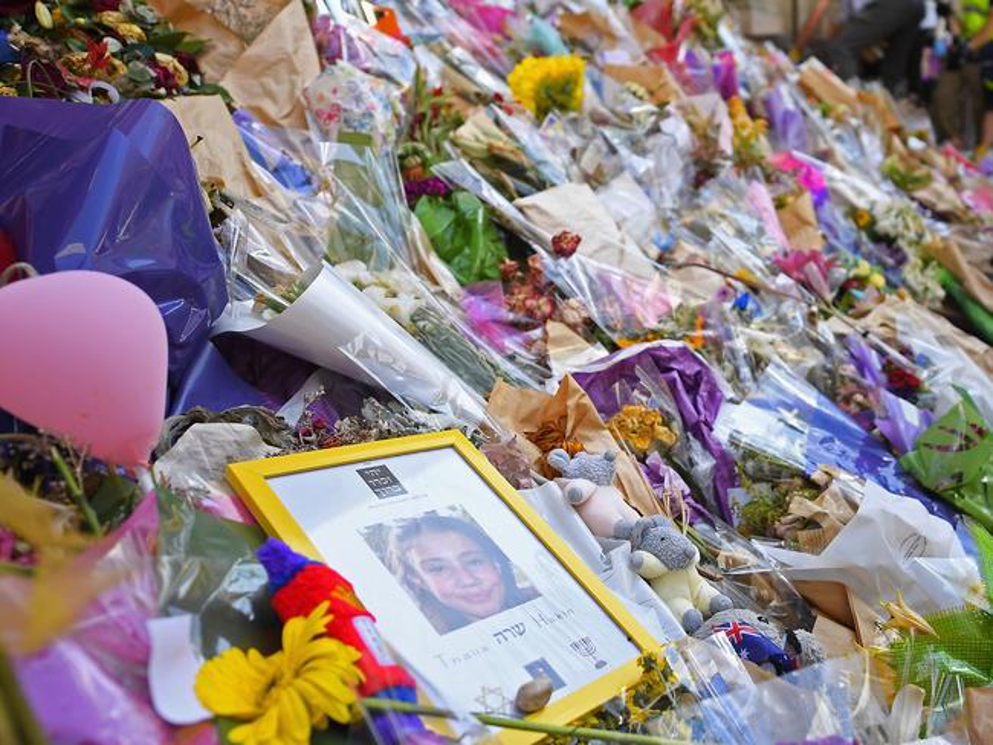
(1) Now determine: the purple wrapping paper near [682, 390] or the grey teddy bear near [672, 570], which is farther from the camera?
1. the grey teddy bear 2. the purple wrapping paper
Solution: 2.
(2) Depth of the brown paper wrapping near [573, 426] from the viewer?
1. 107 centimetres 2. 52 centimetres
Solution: 1.
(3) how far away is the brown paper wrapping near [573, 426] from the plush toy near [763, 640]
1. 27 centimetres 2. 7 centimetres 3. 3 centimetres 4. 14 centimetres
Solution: 1.
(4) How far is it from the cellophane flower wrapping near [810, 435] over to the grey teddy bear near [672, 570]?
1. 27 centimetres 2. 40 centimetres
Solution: 2.
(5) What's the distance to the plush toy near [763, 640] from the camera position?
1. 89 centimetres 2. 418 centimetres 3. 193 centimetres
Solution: 1.
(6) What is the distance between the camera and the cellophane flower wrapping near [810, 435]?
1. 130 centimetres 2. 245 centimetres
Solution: 1.
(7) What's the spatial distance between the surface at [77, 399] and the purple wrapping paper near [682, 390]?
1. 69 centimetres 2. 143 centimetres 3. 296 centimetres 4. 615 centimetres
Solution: 1.
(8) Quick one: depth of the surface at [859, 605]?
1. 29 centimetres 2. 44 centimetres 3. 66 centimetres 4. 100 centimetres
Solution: 4.
